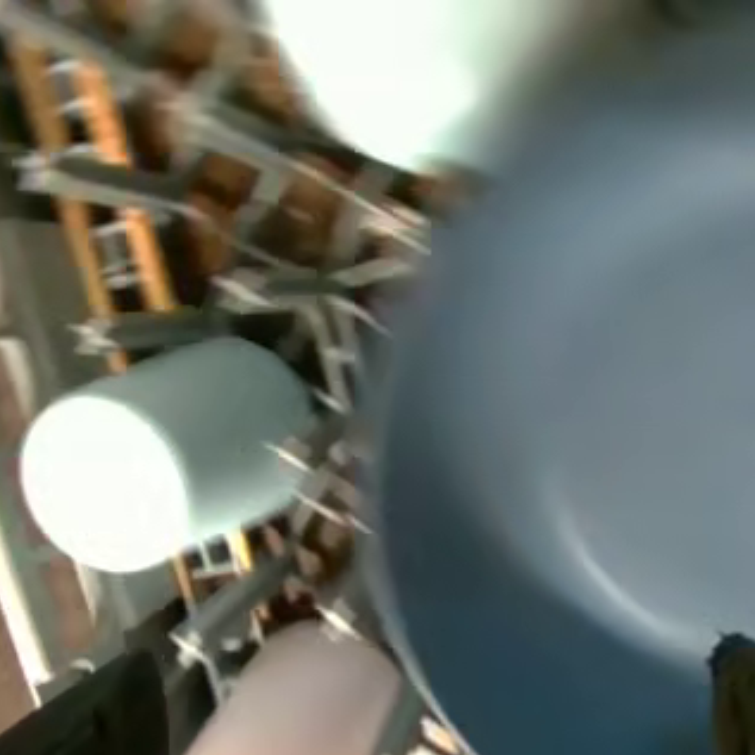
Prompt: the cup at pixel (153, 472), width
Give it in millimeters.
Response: about 59 millimeters

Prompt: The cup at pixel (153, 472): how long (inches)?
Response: about 4.1 inches

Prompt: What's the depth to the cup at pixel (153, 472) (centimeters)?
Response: about 22.8 centimeters

